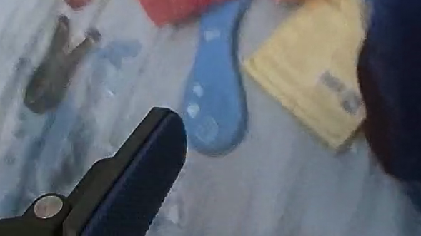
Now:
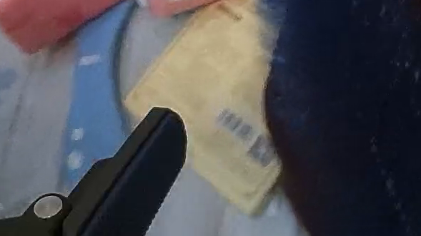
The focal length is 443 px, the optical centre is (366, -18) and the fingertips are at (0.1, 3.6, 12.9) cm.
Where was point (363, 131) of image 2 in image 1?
out of view
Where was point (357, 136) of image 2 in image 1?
[416, 105]
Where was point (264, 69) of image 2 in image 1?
[357, 44]
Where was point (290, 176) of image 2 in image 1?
[370, 124]
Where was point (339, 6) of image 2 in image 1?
[412, 7]
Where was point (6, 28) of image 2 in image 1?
[144, 5]
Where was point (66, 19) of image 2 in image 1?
[195, 1]
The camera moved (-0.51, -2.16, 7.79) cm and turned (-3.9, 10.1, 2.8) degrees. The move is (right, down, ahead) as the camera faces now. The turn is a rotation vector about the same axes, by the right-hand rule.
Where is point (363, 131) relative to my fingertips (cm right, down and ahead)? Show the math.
In image 1: out of view, so can't triangulate
Depth ≈ 15.0 cm
Right of the camera ≈ -0.1 cm
Down from the camera ≈ 5.3 cm
Offset = (right, down, depth) - fingertips = (-0.1, 5.3, 15.0) - (0.1, 3.6, 12.9) = (-0.2, 1.7, 2.1) cm
Would the fingertips close on that exact spot? no
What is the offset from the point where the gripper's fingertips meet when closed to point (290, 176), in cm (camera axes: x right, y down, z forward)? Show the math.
In image 1: (370, 124)
Lens distortion: too large to triangulate
Depth ≈ 17.2 cm
Right of the camera ≈ -3.2 cm
Down from the camera ≈ 8.2 cm
Offset = (right, down, depth) - fingertips = (-3.2, 8.2, 17.2) - (0.1, 3.6, 12.9) = (-3.3, 4.6, 4.3) cm
Would the fingertips close on that exact spot? no
